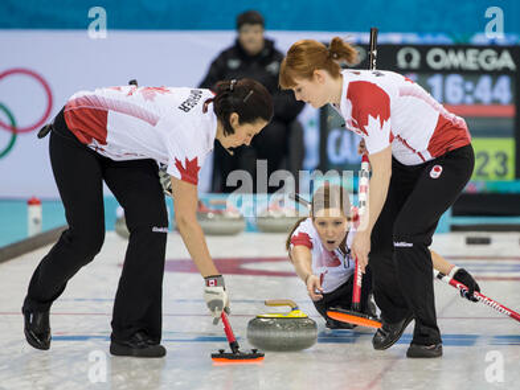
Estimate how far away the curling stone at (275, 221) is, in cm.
1865.6
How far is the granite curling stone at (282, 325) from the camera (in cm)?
788.7
